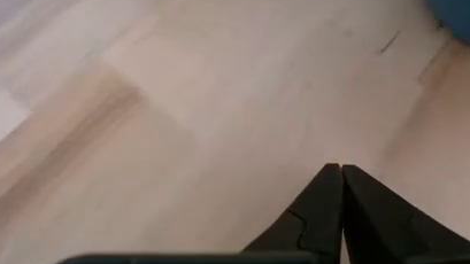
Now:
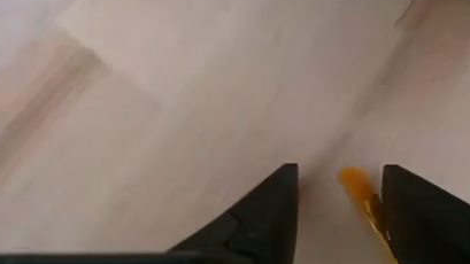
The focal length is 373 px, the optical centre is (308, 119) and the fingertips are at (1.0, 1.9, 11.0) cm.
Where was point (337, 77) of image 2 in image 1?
[363, 125]
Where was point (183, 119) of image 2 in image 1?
[217, 156]
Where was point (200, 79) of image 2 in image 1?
[234, 119]
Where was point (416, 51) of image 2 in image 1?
[437, 104]
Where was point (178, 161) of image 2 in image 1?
[211, 195]
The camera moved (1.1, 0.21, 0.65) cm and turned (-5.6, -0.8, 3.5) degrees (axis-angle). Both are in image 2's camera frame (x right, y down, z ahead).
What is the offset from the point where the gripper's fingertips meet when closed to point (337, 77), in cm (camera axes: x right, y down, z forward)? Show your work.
Same point in image 1: (363, 125)
Lens distortion: small
With the camera's turn undone = (363, 125) rotated by (5.6, 0.8, -3.5) degrees = (368, 85)
Parallax in x = 368 - 337 = 31 px
Pixels from centre = 368 - 308 = 60 px
Depth = (focal length * move right - pixels from centre * move ahead) / parallax = (373 * 1.1 - 60 * 0.65) / 31 = (410.3 - 39) / 31 = 371.3 / 31 = 12.0 cm
Right of the camera = (x - centre x) * depth / focal length = (337 - 308) * 12.0 / 373 = 0.9 cm
Down from the camera = (y - centre y) * depth / focal length = (77 - 119) * 12.0 / 373 = -1.4 cm
From the fingertips = (right, down, depth) - fingertips = (0.9, -1.4, 12.0) - (1.0, 1.9, 11.0) = (-0.1, -3.3, 1.0) cm
If I closed now, would that point be between the fingertips? no
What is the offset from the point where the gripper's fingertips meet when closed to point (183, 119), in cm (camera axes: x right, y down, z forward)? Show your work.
Same point in image 1: (217, 156)
Lens distortion: small
With the camera's turn undone = (217, 156) rotated by (5.6, 0.8, -3.5) degrees = (224, 125)
Parallax in x = 224 - 183 = 41 px
Pixels from centre = 224 - 308 = -84 px
Depth = (focal length * move right - pixels from centre * move ahead) / parallax = (373 * 1.1 - (-84) * 0.65) / 41 = (410.3 - (-54.6)) / 41 = 464.9 / 41 = 11.3 cm
Right of the camera = (x - centre x) * depth / focal length = (183 - 308) * 11.3 / 373 = -3.8 cm
Down from the camera = (y - centre y) * depth / focal length = (119 - 119) * 11.3 / 373 = 0.0 cm
From the fingertips = (right, down, depth) - fingertips = (-3.8, 0.0, 11.3) - (1.0, 1.9, 11.0) = (-4.8, -1.9, 0.3) cm
If I closed now, would that point be between the fingertips? maybe
